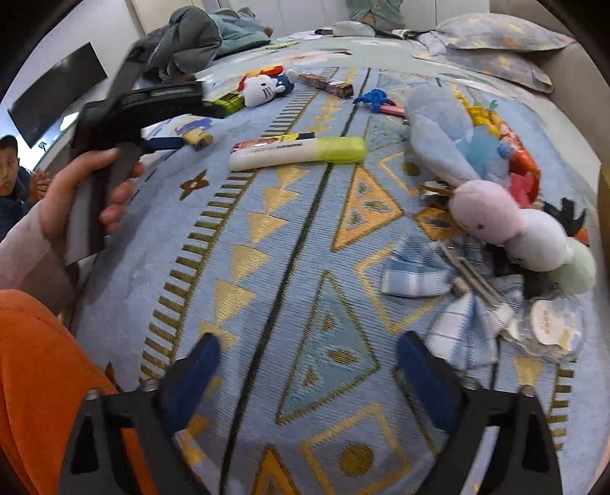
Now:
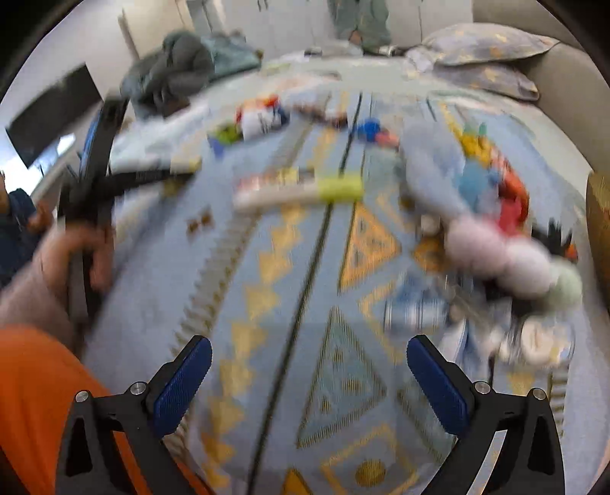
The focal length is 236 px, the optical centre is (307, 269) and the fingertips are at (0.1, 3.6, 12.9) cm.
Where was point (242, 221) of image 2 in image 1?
[237, 183]
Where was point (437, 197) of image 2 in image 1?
[442, 161]
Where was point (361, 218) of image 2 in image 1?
[361, 181]
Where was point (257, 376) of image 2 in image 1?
[238, 340]
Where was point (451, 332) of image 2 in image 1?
[455, 305]
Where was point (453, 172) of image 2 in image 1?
[461, 139]
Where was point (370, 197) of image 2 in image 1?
[372, 161]
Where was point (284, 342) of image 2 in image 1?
[270, 305]
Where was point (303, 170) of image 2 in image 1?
[303, 135]
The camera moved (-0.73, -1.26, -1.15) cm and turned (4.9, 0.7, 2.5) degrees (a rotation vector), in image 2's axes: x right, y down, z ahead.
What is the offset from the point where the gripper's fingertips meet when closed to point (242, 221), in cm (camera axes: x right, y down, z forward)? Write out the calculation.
Same point in image 1: (237, 183)
Lens distortion: too large to triangulate
Estimated depth ≈ 19.7 cm
Right of the camera ≈ -5.7 cm
Down from the camera ≈ -4.2 cm
Offset = (right, down, depth) − fingertips = (-5.7, -4.2, 19.7) − (0.1, 3.6, 12.9) = (-5.8, -7.8, 6.8) cm
If I closed now, would that point be between the fingertips? no
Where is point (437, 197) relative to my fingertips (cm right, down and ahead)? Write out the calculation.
Same point in image 1: (442, 161)
Lens distortion: too large to triangulate
Estimated depth ≈ 13.8 cm
Right of the camera ≈ 8.9 cm
Down from the camera ≈ -4.9 cm
Offset = (right, down, depth) − fingertips = (8.9, -4.9, 13.8) − (0.1, 3.6, 12.9) = (8.8, -8.5, 0.9) cm
If I closed now, would that point be between the fingertips? no
